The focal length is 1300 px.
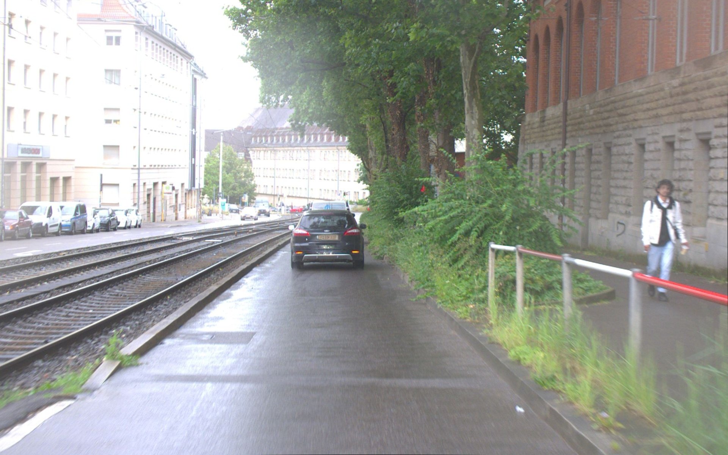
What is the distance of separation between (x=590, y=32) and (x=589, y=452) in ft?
108

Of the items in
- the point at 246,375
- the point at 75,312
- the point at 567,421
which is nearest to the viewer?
the point at 567,421

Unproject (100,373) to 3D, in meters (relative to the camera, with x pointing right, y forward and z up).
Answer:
(-2.41, 11.96, -1.37)

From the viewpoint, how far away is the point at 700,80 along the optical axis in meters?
25.1

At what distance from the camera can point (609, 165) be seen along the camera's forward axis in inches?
1356

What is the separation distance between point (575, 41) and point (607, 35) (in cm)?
446

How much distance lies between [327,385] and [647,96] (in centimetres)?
2034

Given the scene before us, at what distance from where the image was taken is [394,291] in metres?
23.1

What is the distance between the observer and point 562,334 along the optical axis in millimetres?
12067

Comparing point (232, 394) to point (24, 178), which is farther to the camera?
point (24, 178)

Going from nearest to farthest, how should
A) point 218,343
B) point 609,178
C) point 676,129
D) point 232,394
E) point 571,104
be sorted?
1. point 232,394
2. point 218,343
3. point 676,129
4. point 609,178
5. point 571,104

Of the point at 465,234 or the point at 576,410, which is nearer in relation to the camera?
the point at 576,410

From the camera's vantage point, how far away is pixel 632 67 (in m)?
32.0

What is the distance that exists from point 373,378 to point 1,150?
64.7 meters

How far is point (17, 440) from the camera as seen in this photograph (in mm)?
8450

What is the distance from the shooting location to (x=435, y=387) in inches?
438

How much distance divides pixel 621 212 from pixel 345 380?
72.3 ft

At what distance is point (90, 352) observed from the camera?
14.0 meters

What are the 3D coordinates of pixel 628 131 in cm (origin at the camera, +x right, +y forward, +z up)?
(655, 3188, 223)

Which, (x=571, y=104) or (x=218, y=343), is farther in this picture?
(x=571, y=104)

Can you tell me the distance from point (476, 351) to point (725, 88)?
11.5m

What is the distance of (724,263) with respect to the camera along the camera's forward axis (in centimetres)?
2286

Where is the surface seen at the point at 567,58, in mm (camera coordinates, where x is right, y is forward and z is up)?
(6875, 43450, 5456)
